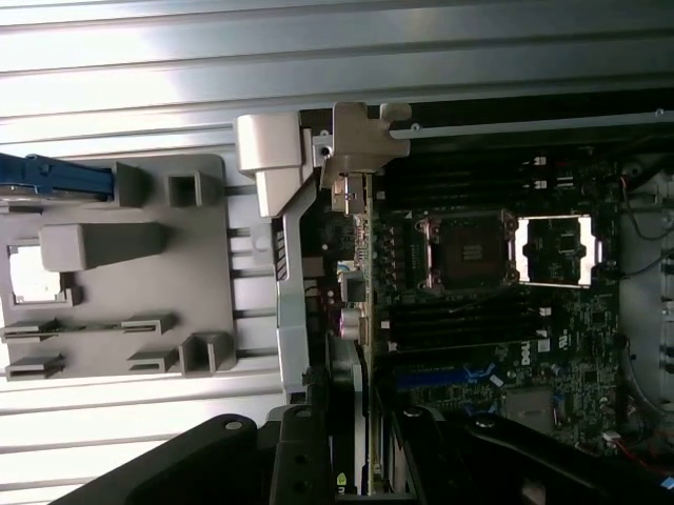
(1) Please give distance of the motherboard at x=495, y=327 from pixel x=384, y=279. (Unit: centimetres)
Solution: 11.3 cm
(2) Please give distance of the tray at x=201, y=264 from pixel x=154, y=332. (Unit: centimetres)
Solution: 8.1 cm
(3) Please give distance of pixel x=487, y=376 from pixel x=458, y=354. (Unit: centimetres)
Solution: 3.7 cm
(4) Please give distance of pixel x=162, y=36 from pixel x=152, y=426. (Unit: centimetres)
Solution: 37.4 cm
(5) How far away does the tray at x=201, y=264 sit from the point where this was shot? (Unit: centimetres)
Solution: 39.4 cm
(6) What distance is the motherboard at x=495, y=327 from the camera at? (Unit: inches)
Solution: 15.2 in
